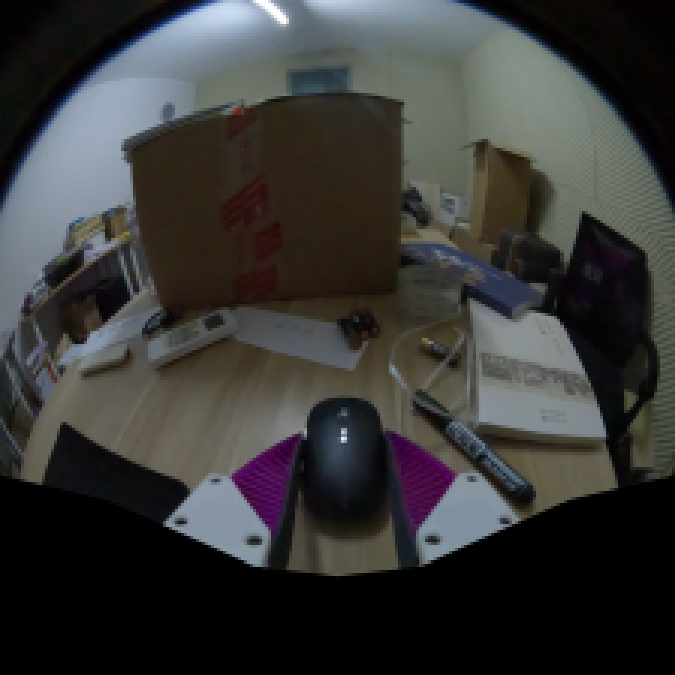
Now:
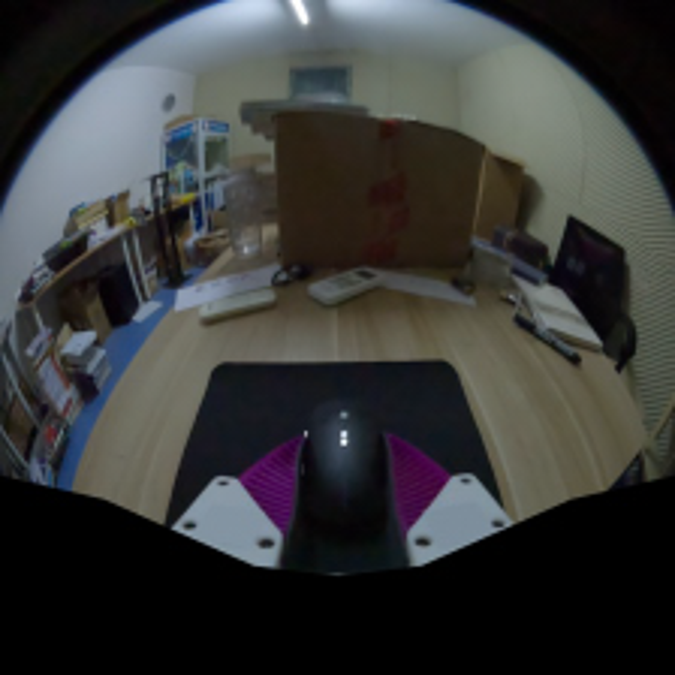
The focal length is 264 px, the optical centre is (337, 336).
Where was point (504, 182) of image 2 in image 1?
[511, 178]
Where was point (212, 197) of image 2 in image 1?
hidden
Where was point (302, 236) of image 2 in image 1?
[168, 276]
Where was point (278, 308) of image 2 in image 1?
[123, 366]
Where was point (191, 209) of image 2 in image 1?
hidden
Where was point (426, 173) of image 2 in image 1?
[297, 166]
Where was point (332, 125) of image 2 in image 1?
[175, 143]
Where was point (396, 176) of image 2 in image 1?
[252, 182]
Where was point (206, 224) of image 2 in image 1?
hidden
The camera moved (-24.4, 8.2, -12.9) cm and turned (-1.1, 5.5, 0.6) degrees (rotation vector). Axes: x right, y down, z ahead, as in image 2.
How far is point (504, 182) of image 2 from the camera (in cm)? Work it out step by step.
Same point in image 1: (511, 178)
Lens distortion: too large to triangulate
Estimated depth ≈ 148.2 cm
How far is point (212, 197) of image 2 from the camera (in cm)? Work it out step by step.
Same point in image 1: hidden, so can't triangulate
Estimated depth ≈ 277.8 cm
